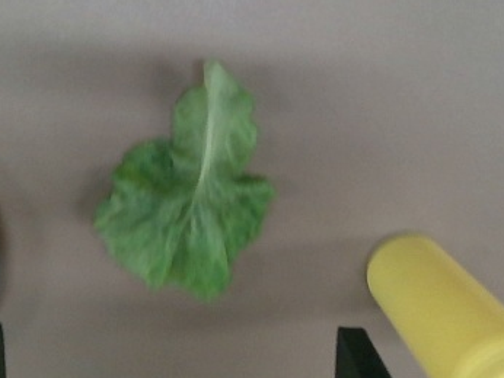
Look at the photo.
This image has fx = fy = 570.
camera depth of the leaf at column 182, row 210 ... 40 cm
